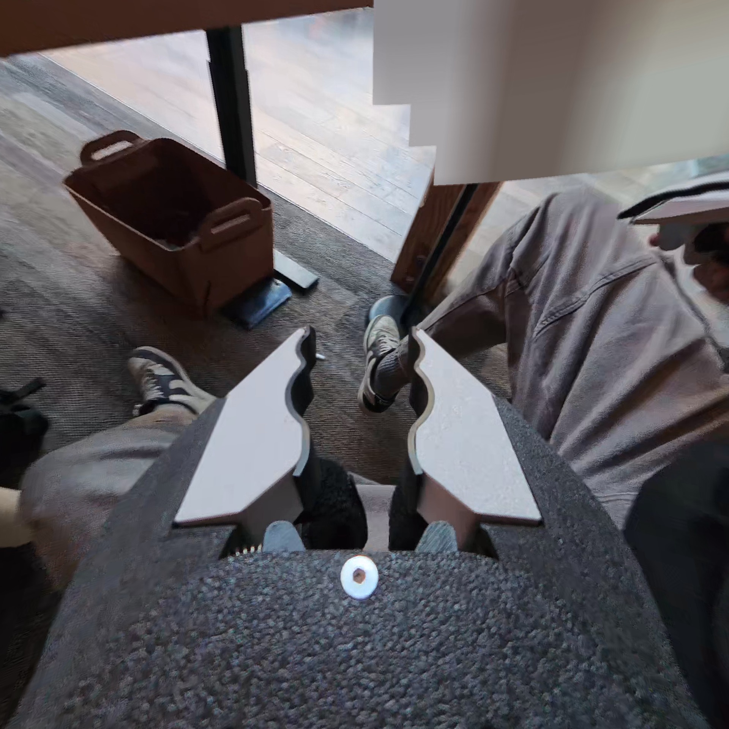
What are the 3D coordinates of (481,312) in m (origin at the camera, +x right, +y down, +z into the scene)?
(0.166, -0.074, 0.433)

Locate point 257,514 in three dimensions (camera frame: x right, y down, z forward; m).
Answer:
(-0.022, 0.031, 0.063)

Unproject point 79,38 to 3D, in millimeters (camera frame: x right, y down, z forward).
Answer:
(-206, -236, 221)

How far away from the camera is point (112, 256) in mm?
976

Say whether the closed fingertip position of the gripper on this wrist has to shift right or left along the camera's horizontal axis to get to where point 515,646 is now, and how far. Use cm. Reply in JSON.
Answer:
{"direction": "right", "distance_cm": 2.1}

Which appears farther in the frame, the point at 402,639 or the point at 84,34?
the point at 84,34

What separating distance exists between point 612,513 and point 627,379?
12.3cm

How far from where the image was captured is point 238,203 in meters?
0.736

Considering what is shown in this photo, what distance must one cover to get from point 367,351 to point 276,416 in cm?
80.3

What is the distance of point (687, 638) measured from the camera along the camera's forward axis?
16.8cm

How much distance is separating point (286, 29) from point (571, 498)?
10.900 ft

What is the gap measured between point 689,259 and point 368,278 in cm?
95.7

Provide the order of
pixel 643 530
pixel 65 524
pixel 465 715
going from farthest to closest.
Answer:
pixel 65 524 → pixel 643 530 → pixel 465 715

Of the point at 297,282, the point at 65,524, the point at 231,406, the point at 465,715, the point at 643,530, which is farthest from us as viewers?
the point at 297,282

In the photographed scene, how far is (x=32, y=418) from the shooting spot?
64.5 centimetres

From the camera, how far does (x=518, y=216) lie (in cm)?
157.3

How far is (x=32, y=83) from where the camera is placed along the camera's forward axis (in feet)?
4.335

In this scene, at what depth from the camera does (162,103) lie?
1445 millimetres

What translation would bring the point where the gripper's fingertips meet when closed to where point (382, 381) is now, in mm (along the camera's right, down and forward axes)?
(42, 54, 550)

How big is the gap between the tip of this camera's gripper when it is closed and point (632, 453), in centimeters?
26.8

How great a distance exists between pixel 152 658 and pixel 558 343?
394 mm

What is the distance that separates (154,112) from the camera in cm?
139.8

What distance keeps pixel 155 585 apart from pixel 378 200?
5.198 ft

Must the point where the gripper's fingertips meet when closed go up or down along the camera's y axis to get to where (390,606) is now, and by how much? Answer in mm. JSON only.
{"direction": "down", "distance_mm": 51}

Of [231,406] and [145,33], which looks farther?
[145,33]

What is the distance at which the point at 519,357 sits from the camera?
1.286 feet

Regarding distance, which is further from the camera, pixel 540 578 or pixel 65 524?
pixel 65 524
